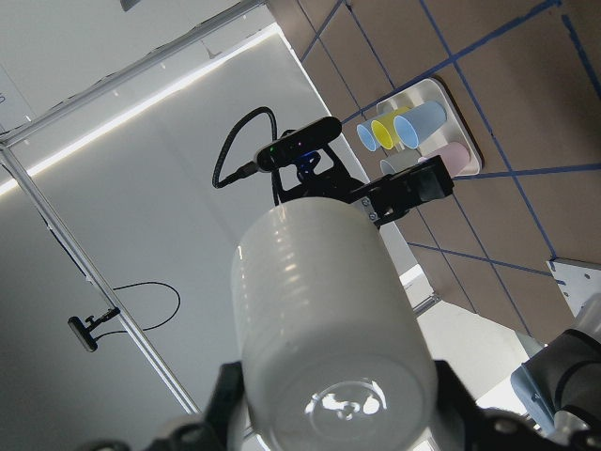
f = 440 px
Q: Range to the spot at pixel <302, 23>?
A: Approx. 48.8 inches
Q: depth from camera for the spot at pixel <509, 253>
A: Approx. 38.7 inches
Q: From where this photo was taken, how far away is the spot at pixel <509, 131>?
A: Approx. 29.6 inches
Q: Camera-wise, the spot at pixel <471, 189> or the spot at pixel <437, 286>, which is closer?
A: The spot at pixel <471, 189>
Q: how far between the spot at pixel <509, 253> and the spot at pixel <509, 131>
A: Approx. 13.4 inches
